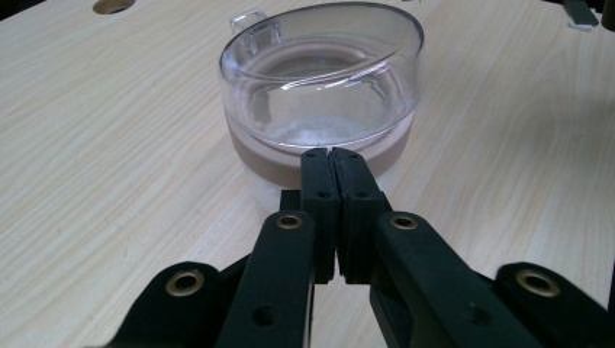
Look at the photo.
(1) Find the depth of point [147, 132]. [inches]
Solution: 9.8 in
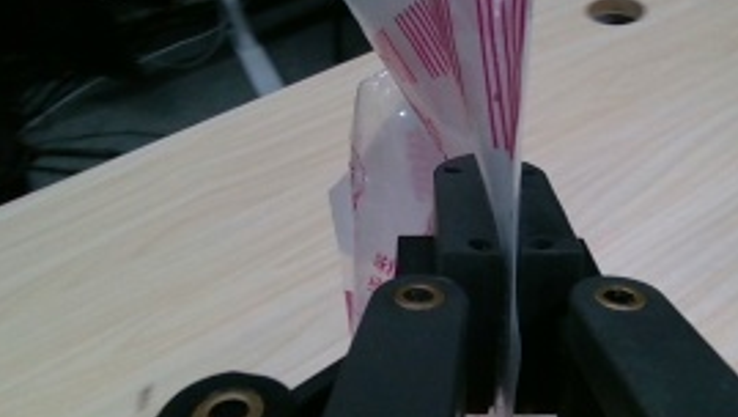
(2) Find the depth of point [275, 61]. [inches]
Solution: 71.3 in
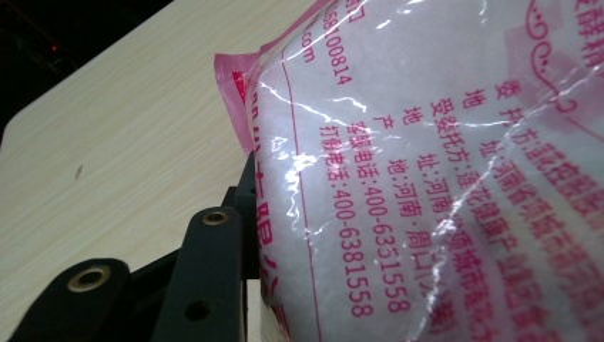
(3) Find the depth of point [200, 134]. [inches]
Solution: 9.6 in
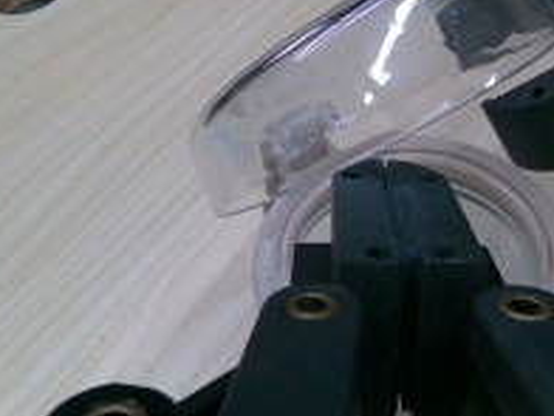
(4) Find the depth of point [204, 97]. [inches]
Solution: 13.3 in
